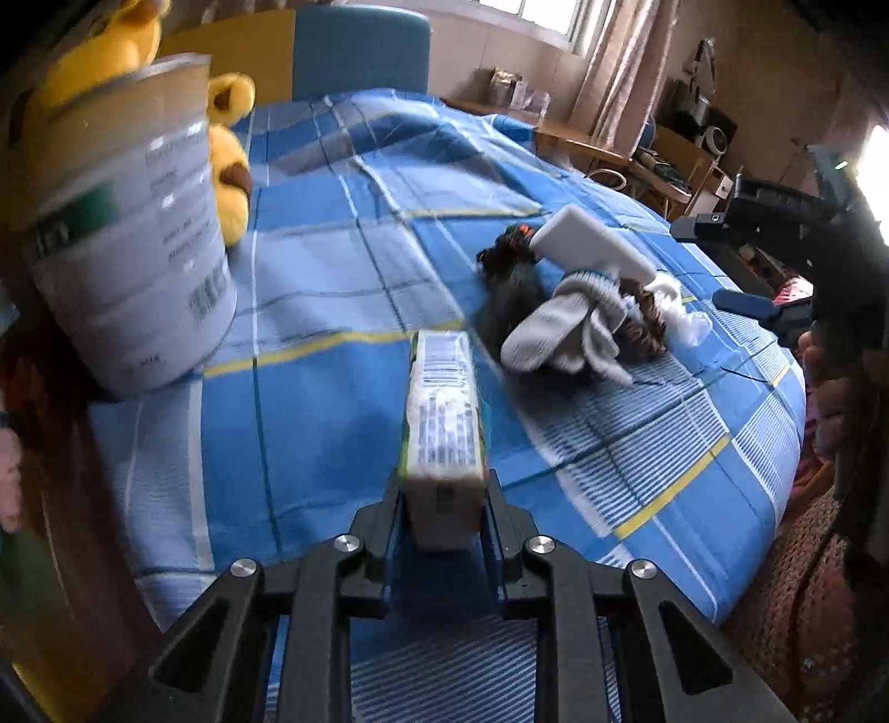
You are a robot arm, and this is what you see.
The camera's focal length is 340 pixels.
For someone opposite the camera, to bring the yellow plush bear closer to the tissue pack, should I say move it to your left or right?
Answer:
left
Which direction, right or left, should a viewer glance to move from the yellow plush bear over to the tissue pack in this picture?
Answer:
right
